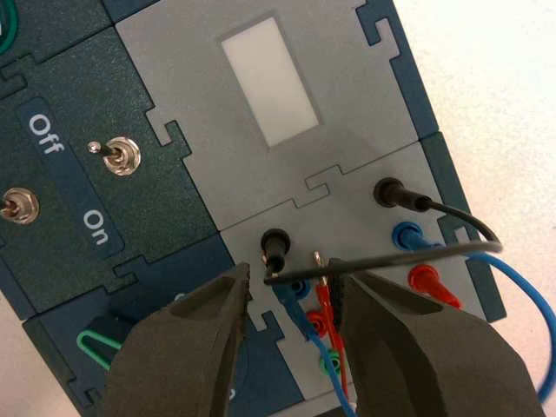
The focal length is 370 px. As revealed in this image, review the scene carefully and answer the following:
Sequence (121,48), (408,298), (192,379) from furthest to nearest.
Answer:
(121,48)
(408,298)
(192,379)

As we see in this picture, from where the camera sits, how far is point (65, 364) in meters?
0.179

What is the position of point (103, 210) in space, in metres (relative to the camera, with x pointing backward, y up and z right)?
(-0.165, -0.001, -0.079)

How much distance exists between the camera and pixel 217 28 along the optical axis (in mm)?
153

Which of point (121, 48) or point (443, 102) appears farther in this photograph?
point (443, 102)

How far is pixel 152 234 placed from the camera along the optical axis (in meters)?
0.168

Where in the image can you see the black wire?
(399,259)

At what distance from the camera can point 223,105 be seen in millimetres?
159

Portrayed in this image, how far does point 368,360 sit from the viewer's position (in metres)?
0.111

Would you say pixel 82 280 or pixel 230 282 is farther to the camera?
pixel 82 280

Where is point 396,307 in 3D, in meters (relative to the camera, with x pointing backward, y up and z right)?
(-0.094, -0.025, 0.030)

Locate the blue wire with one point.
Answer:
(322,347)

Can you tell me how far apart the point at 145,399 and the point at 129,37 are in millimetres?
141

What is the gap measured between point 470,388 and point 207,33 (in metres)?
0.151

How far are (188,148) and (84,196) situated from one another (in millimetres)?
53

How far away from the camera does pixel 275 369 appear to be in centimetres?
18.4

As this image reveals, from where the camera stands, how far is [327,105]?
16.0cm

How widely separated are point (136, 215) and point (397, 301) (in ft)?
0.393

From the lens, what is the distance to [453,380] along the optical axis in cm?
7.0
